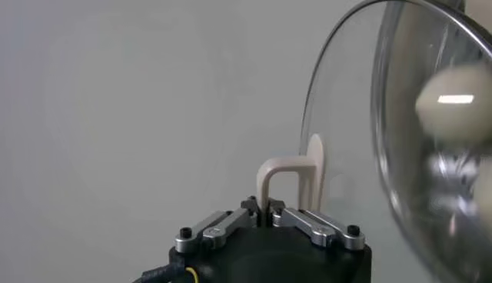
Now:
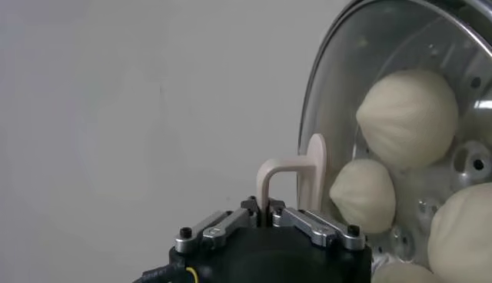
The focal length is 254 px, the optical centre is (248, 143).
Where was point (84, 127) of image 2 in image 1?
[152, 82]
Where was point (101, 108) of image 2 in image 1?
[166, 63]
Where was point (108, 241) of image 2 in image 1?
[172, 192]
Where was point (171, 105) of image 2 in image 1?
[231, 57]
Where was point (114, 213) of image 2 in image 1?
[178, 164]
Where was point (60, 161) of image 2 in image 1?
[130, 115]
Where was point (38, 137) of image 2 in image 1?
[111, 93]
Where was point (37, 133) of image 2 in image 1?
[111, 90]
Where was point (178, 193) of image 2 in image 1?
[238, 144]
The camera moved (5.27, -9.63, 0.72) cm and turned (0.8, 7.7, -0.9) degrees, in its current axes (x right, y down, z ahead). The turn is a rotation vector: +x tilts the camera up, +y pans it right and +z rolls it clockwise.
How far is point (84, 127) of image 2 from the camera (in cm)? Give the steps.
In image 1: (152, 82)
Lens distortion: small
Corrected for the turn = (152, 82) rotated by (-0.8, -7.7, 0.9) degrees = (112, 80)
Disparity in y = 80 - 127 = -47 px
Pixels from centre = 80 - 143 = -63 px
Depth = (focal length * move down - pixels from centre * move ahead) / disparity = (254 * (-9.63) - (-63) * 0.72) / (-47) = (-2446.02 - (-45.36)) / (-47) = -2400.66 / (-47) = 51.1 cm
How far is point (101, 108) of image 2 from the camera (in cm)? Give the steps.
In image 1: (166, 63)
Lens distortion: small
Corrected for the turn = (166, 63) rotated by (-0.8, -7.7, 0.9) degrees = (128, 61)
Disparity in y = 61 - 108 = -47 px
Pixels from centre = 61 - 143 = -82 px
Depth = (focal length * move down - pixels from centre * move ahead) / disparity = (254 * (-9.63) - (-82) * 0.72) / (-47) = (-2446.02 - (-59.04)) / (-47) = -2386.98 / (-47) = 50.8 cm
